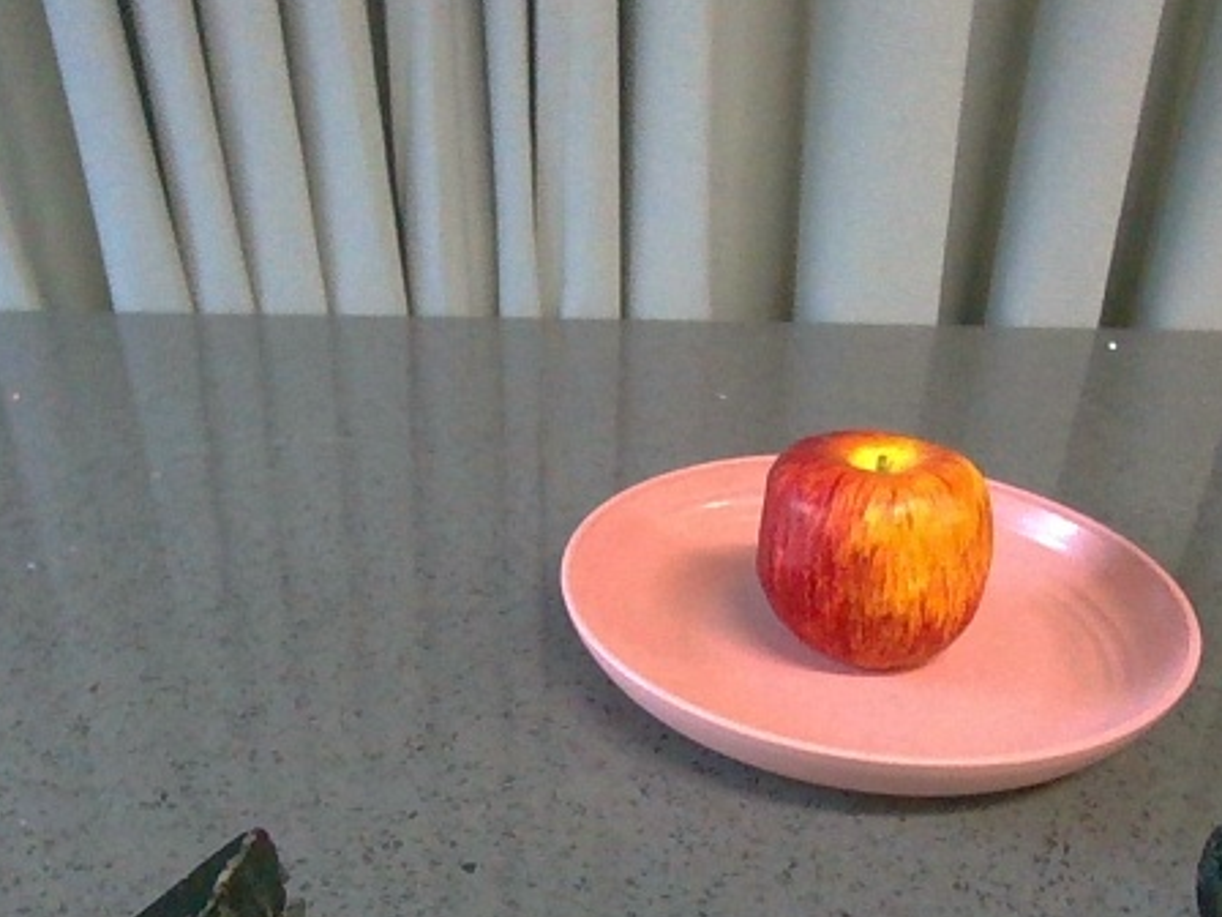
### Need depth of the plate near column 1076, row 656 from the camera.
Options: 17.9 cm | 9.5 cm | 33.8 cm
33.8 cm

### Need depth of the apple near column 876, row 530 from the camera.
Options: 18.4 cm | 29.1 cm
29.1 cm

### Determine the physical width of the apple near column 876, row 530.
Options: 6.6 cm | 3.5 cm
6.6 cm

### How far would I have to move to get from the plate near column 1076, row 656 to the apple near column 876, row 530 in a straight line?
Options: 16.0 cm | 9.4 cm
9.4 cm

